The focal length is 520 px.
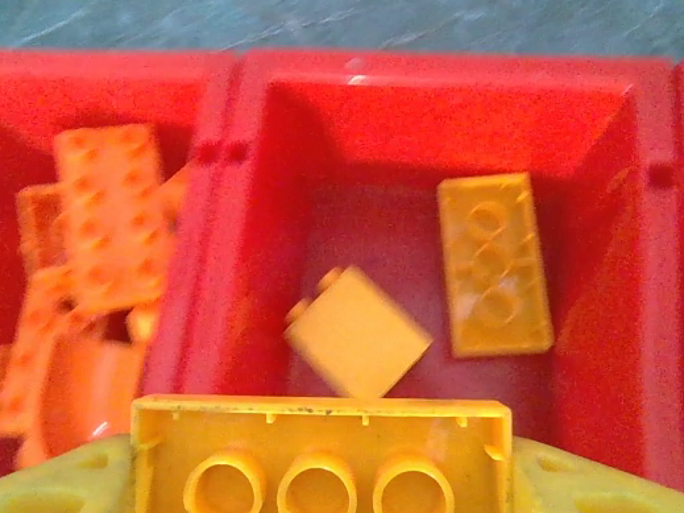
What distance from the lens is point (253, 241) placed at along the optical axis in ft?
0.490

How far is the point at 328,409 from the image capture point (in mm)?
80

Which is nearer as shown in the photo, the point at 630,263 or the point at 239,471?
the point at 239,471

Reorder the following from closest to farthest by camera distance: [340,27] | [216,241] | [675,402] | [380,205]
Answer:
[675,402] → [216,241] → [380,205] → [340,27]

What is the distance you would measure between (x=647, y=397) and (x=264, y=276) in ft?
0.352

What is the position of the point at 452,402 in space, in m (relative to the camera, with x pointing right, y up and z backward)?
(0.018, -0.024, -0.083)

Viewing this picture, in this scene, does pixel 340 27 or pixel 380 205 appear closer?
pixel 380 205

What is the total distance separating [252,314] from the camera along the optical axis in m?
0.153

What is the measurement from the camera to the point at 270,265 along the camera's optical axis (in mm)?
167

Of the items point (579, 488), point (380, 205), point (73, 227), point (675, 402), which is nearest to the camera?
point (579, 488)

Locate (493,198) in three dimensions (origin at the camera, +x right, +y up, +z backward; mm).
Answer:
(55, 21, -189)

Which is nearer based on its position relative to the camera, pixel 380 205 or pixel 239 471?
pixel 239 471

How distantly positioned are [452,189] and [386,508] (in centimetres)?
13.5

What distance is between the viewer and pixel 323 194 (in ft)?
0.723

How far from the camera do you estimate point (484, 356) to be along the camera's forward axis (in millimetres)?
195

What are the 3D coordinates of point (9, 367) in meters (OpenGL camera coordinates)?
(-0.121, -0.040, -0.181)

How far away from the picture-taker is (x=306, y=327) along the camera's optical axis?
0.566 ft

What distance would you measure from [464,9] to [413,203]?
10.0 cm

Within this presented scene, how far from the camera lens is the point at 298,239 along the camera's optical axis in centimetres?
19.9

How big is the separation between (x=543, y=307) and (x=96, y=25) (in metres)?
0.257

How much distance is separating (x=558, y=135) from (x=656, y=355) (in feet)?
0.244

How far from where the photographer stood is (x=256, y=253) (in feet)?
0.501

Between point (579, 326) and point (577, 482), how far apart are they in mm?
100
